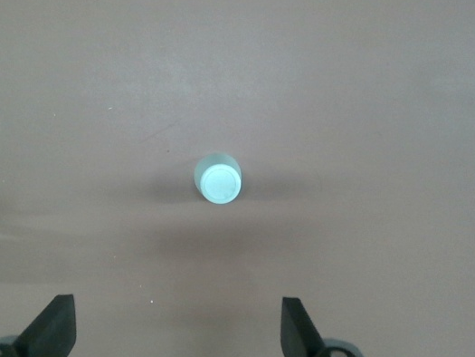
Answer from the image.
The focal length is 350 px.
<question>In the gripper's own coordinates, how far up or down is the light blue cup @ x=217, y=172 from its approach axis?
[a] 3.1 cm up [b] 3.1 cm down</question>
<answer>[a]</answer>
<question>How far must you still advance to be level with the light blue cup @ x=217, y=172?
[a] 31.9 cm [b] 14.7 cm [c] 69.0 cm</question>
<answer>[a]</answer>
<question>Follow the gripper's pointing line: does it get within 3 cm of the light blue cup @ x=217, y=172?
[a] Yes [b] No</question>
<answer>[b]</answer>
